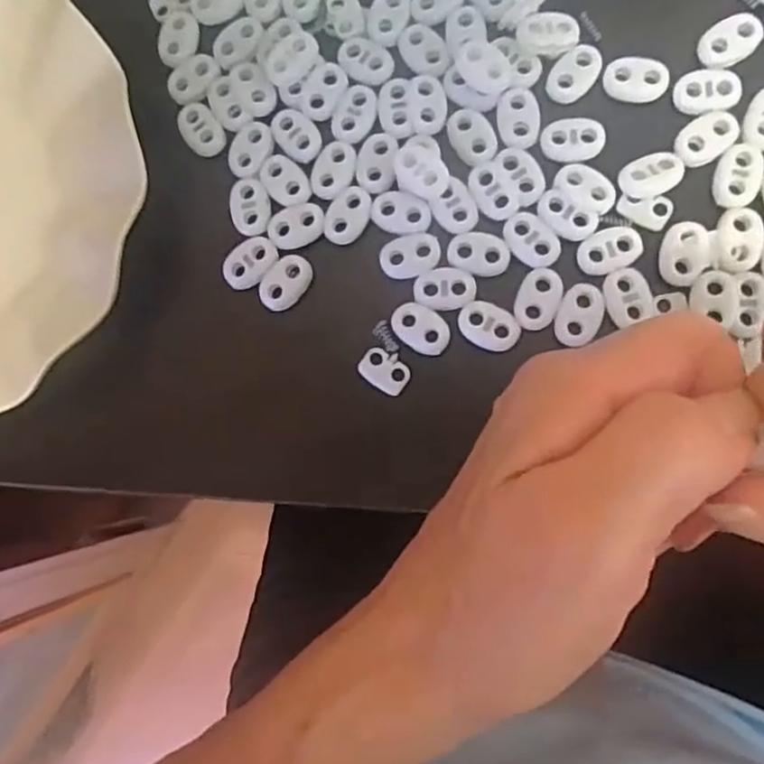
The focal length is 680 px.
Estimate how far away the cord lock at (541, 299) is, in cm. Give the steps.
Opposite edges: (551, 269), (525, 330)
Actual span ≈ 2.4 cm
Span in the image = √((551 - 525)² + (330 - 269)²) = 66 px
Depth = focal length × actual span / span in the image = 680 × 2.4 / 66 = 24.7 cm
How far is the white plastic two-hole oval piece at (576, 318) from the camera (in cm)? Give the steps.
Opposite edges: (579, 283), (579, 346)
Actual span ≈ 2.2 cm
Span in the image = 346 - 283 = 63 px
Depth = focal length × actual span / span in the image = 680 × 2.2 / 63 = 23.7 cm
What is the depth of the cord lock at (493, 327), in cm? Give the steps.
Opposite edges: (459, 312), (517, 341)
Actual span ≈ 2.3 cm
Span in the image = √((517 - 459)² + (341 - 312)²) = 65 px
Depth = focal length × actual span / span in the image = 680 × 2.3 / 65 = 24.1 cm
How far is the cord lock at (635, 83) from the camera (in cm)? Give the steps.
Opposite edges: (602, 80), (669, 80)
Actual span ≈ 2.4 cm
Span in the image = 669 - 602 = 67 px
Depth = focal length × actual span / span in the image = 680 × 2.4 / 67 = 24.4 cm
